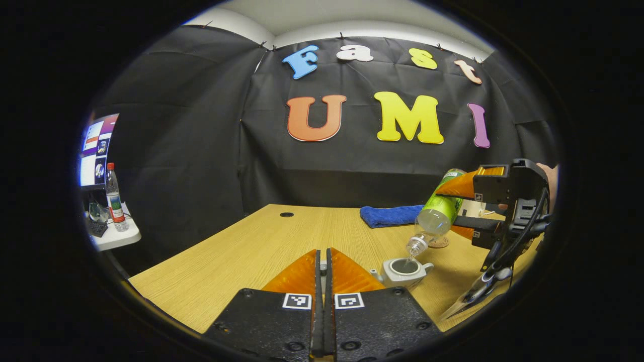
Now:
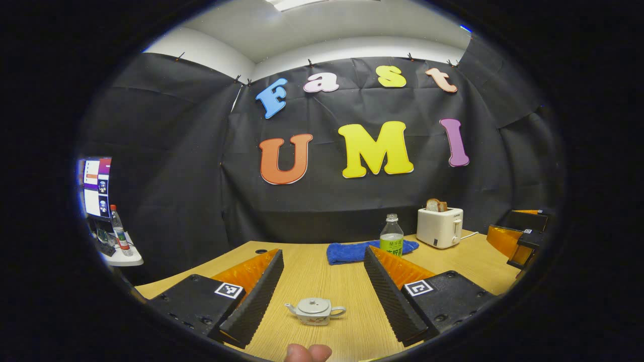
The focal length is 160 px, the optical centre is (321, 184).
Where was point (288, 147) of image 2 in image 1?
[319, 106]
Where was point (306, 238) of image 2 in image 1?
[334, 201]
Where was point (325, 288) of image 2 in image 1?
[379, 248]
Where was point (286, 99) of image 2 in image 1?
[317, 63]
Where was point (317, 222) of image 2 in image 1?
[347, 184]
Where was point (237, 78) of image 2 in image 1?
[262, 44]
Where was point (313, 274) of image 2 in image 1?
[358, 238]
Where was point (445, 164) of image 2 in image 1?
[470, 143]
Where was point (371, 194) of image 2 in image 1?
[404, 159]
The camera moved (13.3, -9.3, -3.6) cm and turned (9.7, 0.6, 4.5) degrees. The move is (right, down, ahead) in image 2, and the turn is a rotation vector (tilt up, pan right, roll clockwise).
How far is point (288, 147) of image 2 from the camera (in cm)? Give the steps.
In image 1: (319, 106)
Lens distortion: too large to triangulate
Depth by eye ≈ 82.6 cm
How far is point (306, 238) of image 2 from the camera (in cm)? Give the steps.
In image 1: (334, 201)
Lens distortion: too large to triangulate
Depth by eye ≈ 73.6 cm
